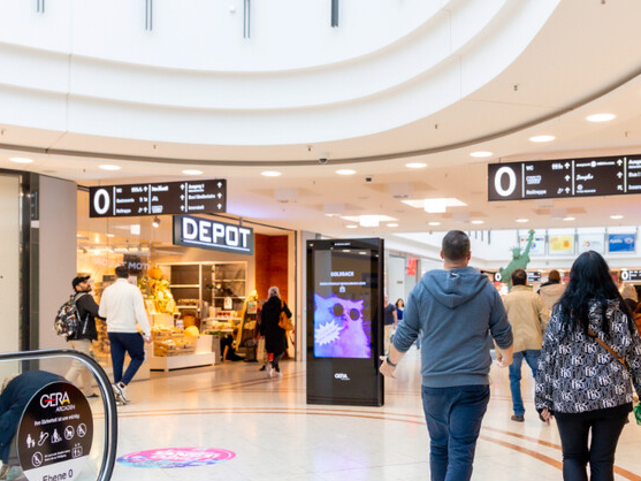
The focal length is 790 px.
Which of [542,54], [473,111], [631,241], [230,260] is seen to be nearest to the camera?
[542,54]

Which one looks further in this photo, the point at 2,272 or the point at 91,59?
the point at 2,272

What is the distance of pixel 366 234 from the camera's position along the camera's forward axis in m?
20.9

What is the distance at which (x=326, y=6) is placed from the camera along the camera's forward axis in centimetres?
885

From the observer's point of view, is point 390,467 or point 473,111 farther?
point 473,111

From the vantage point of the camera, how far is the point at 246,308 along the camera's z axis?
646 inches

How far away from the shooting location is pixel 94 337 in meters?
10.2

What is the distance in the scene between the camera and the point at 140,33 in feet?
28.6

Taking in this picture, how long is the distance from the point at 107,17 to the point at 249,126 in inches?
75.9

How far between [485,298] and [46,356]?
2.27 m

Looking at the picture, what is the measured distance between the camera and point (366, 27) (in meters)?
8.39

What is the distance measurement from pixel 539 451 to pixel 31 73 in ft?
20.2

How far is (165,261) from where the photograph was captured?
16.9 metres

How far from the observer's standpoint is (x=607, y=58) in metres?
5.94

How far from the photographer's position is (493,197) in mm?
9420

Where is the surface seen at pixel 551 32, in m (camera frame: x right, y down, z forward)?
(1.56, -1.40, 5.37)

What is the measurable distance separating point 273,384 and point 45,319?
3530mm

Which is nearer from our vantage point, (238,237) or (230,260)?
(238,237)

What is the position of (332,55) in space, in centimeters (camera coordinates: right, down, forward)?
(13, -201, 867)

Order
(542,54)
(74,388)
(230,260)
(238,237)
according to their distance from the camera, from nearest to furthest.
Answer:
1. (74,388)
2. (542,54)
3. (238,237)
4. (230,260)

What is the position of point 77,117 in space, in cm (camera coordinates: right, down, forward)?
(-262, -132, 857)

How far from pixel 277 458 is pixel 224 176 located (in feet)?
17.4

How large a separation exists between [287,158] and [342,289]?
182 centimetres
